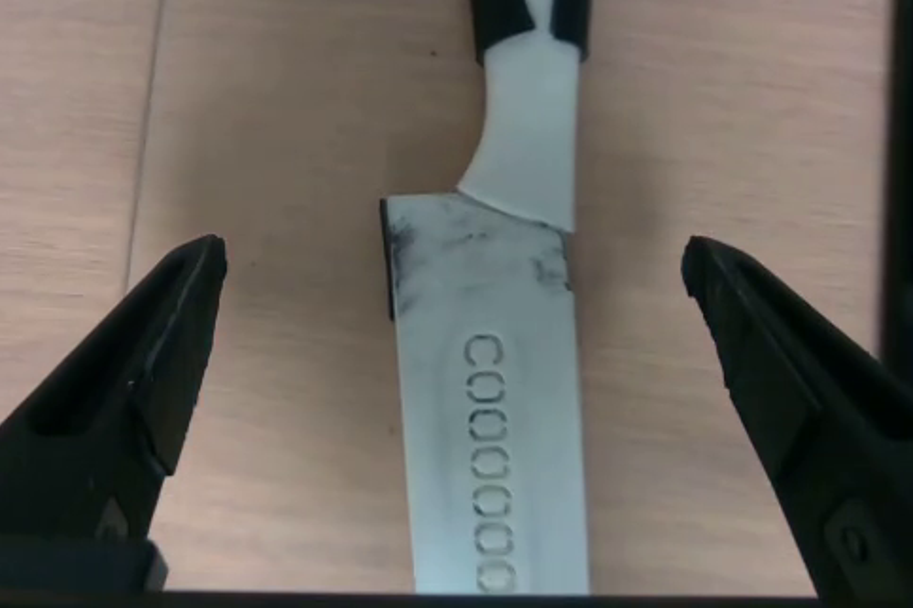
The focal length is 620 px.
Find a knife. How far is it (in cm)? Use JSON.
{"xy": [477, 238], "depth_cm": 16.1}
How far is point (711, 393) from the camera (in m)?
0.173
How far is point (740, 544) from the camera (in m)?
0.171
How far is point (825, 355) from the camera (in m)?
0.089
